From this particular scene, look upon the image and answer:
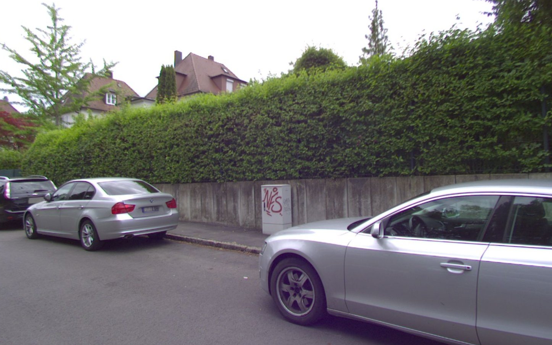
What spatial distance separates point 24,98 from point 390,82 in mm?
29574

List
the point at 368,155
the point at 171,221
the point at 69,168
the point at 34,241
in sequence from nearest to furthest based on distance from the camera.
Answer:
the point at 368,155
the point at 171,221
the point at 34,241
the point at 69,168

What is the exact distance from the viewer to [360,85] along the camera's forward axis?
25.1 feet

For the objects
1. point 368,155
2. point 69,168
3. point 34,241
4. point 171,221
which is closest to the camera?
point 368,155

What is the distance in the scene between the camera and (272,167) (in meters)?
8.75

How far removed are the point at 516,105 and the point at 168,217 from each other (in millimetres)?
6488

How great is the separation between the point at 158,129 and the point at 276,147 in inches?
182

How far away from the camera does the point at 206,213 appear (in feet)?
33.4

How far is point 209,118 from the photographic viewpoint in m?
10.5

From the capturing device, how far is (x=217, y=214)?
993 centimetres

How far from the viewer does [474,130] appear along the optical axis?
6148 millimetres

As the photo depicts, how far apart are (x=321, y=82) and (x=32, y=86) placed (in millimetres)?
29370

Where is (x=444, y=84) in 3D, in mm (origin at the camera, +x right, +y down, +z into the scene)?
(3351, -1706, 7605)

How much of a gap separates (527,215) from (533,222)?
0.10 m

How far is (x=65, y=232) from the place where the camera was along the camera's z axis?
792 cm

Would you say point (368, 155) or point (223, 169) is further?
point (223, 169)

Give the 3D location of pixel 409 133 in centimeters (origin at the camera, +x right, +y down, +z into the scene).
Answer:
(244, -69, 697)

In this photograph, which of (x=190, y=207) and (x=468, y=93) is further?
(x=190, y=207)

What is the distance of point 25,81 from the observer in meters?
25.6

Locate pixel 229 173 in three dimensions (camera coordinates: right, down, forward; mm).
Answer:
(-1181, 16, 9655)

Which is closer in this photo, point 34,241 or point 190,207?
point 34,241

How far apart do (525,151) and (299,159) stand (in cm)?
417

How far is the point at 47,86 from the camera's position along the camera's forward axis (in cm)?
2643
